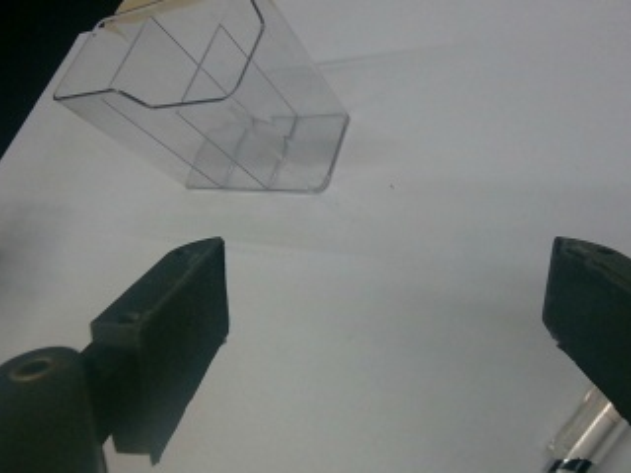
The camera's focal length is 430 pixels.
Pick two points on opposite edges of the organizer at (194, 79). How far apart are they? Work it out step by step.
Physical size ≈ 16.0 cm
Opposite edges: (58, 88), (336, 98)
Size in the image = sqrt((336 - 58)^2 + (98 - 88)^2) = 278 px
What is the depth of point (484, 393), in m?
0.172
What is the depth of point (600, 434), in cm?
15.0
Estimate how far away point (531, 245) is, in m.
0.188
